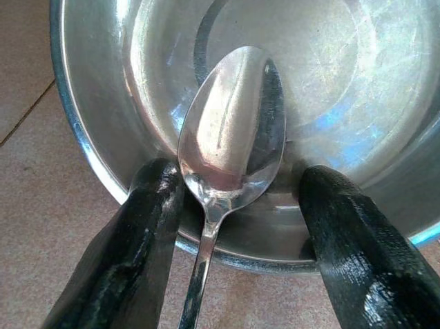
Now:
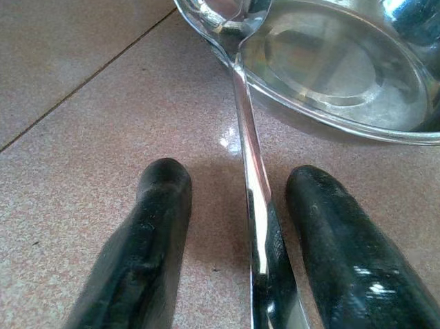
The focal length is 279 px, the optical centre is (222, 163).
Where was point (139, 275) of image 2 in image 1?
on the gripper
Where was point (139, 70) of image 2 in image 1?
[19, 172]
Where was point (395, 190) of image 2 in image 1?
hidden
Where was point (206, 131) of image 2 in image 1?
hidden
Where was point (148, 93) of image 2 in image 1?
[33, 201]
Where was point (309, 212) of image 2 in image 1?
on the gripper
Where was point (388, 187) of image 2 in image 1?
hidden
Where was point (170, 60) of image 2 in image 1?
[58, 148]
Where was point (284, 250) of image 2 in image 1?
on the gripper
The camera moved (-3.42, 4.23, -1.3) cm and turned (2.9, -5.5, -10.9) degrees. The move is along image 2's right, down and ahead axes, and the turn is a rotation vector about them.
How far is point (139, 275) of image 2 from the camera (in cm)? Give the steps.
Same point in image 1: it moves with the camera, so can't triangulate
Estimated depth ~ 5.6 cm
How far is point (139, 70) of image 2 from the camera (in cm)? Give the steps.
Same point in image 1: (19, 172)
Lens distortion: small
Corrected for the turn = (19, 172) rotated by (-2.9, 5.5, 10.9) degrees = (58, 151)
Disparity in x = 58 - 139 = -81 px
Pixels from centre = 58 - 222 = -164 px
Depth = (focal length * move right - pixels from centre * move ahead) / disparity = (279 * (-3.42) - (-164) * (-1.3)) / (-81) = (-954.18 - 213.2) / (-81) = -1167.38 / (-81) = 14.4 cm
